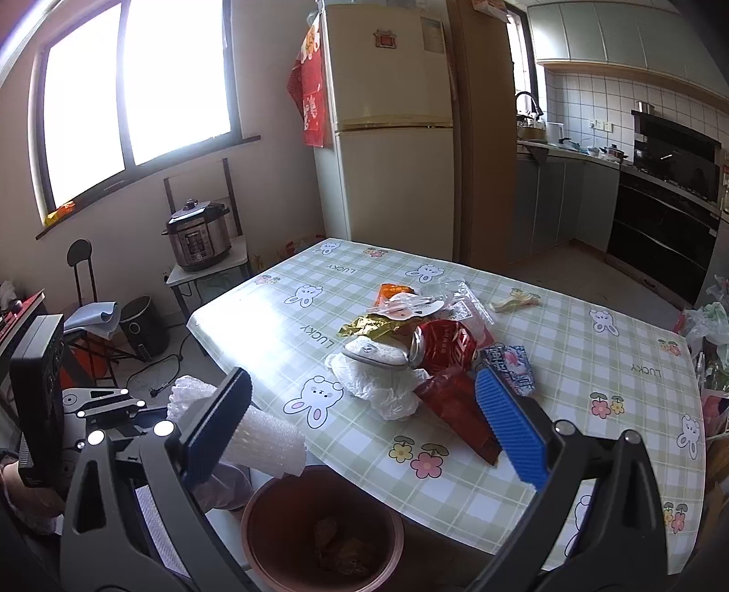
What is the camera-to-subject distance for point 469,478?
0.911ft

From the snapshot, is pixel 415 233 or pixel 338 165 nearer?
pixel 338 165

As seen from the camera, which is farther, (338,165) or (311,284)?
(338,165)

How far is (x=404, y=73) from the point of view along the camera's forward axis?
2.485ft

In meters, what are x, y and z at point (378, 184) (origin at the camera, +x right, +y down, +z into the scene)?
(0.050, -0.380, 0.938)

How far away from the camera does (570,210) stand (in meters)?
1.618

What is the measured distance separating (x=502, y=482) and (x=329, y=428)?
0.834ft

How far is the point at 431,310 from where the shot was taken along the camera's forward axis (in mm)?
465

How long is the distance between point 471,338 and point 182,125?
1.684 meters

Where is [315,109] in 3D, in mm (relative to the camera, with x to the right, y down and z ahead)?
(-195, -730, 939)

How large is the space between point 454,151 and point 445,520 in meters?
1.158

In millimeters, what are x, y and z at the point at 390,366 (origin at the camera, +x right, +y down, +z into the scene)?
(33, 94, 344)

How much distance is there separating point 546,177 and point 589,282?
0.749m

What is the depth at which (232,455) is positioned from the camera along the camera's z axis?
18.4cm

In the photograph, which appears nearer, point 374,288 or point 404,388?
point 404,388

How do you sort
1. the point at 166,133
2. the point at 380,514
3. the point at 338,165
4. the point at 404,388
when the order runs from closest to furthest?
the point at 404,388 → the point at 380,514 → the point at 338,165 → the point at 166,133

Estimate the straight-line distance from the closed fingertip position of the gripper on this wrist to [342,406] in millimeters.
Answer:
311

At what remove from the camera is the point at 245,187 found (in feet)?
4.288

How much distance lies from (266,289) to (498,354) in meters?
0.589

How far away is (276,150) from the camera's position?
50.44 inches

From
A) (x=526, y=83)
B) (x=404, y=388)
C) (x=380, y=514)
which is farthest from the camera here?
(x=526, y=83)

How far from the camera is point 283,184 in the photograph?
1388 mm

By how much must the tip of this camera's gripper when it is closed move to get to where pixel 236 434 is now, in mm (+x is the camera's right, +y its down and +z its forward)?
(-103, 77, 57)

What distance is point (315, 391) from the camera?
1.419ft

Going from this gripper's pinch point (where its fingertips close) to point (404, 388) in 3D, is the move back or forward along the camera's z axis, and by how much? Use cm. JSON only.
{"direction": "forward", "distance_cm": 21.6}

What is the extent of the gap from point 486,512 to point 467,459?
82 millimetres

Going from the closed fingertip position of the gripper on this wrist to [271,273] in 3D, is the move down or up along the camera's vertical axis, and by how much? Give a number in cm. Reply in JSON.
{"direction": "up", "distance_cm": 9.3}
